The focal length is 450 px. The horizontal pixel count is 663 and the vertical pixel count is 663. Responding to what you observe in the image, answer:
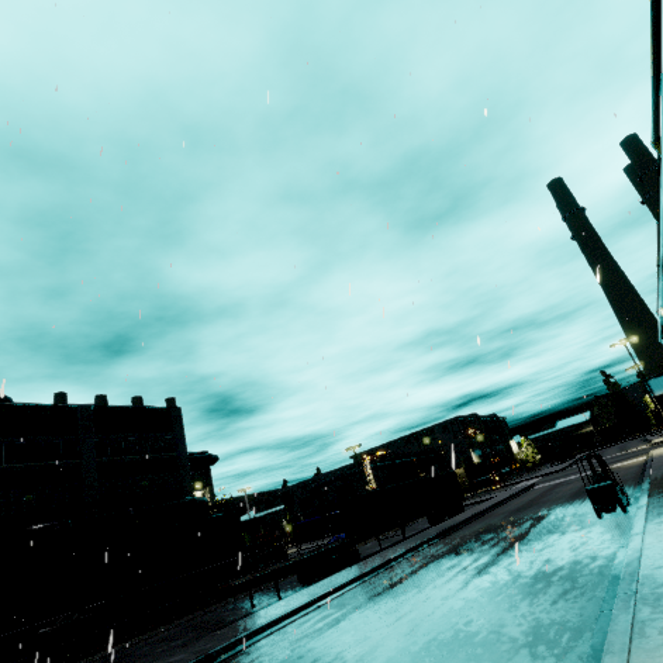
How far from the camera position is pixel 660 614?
22.4 feet

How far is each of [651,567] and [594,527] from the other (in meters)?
8.35

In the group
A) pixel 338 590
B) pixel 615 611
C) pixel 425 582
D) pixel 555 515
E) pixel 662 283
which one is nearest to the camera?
pixel 615 611

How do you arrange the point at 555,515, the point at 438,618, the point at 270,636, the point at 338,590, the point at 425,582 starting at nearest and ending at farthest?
the point at 438,618 < the point at 270,636 < the point at 425,582 < the point at 338,590 < the point at 555,515

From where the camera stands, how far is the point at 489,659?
25.7 ft

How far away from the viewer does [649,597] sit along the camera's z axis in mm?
7589

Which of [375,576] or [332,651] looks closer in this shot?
[332,651]

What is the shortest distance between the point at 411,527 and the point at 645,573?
36.7m

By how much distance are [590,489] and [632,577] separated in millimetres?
10055

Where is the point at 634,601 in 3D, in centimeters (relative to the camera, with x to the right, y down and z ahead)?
(498, 443, 755)

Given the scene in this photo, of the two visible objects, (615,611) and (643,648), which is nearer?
(643,648)

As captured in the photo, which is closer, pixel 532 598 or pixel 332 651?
pixel 532 598

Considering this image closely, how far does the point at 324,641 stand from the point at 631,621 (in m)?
8.17

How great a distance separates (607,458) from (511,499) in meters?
29.0

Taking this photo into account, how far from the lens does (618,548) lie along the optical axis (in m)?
12.2

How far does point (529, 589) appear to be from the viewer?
11.2m

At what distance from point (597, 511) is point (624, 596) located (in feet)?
36.5

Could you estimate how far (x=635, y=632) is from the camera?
21.3 feet

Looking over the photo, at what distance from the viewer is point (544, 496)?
112 ft

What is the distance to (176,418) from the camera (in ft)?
131

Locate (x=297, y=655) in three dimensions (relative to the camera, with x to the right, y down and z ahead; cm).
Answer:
(-86, 819, 1173)

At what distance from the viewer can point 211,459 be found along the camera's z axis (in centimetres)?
5936

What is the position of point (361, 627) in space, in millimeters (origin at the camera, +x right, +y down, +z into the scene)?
(798, 8030, 12565)
